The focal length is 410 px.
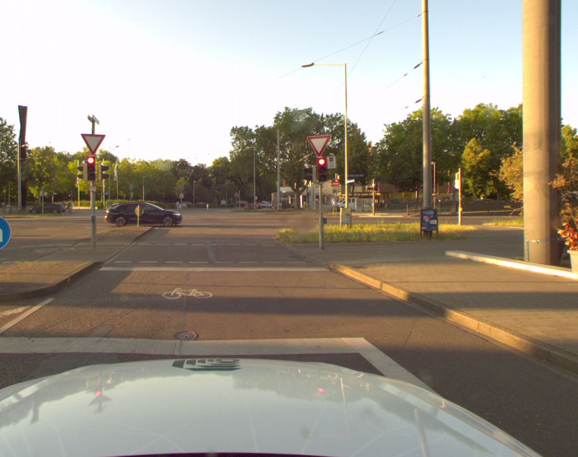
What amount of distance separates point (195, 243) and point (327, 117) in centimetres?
5970

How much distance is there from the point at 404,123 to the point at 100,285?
7180 centimetres

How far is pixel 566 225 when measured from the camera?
9.28m

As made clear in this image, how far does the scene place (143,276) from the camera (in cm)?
855

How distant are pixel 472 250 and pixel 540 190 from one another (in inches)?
141

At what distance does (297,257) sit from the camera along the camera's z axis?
13.0 meters

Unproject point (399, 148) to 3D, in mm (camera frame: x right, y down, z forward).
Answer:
(15631, -12022, 66144)

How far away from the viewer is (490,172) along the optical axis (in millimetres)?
11741

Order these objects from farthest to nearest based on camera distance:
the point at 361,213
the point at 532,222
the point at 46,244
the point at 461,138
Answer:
the point at 461,138 > the point at 361,213 > the point at 46,244 > the point at 532,222

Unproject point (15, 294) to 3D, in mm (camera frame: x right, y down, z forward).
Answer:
(-4418, 1084, 5954)

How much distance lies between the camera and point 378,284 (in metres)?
8.44

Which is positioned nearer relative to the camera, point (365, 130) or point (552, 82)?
point (552, 82)

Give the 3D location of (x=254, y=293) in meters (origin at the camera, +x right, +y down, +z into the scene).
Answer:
(-0.68, 1.13, 7.41)

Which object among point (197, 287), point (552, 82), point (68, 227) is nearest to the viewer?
point (197, 287)

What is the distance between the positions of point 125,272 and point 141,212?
1495 cm

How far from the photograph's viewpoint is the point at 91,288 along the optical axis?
7.17 meters

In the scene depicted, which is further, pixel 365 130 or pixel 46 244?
pixel 365 130

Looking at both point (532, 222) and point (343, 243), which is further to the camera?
point (343, 243)

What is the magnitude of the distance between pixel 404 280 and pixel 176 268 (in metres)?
5.02

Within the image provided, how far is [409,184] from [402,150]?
5.17 meters

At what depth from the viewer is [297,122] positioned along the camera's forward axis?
64.9 m

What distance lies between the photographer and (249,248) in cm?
1475

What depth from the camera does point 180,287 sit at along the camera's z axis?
763 cm
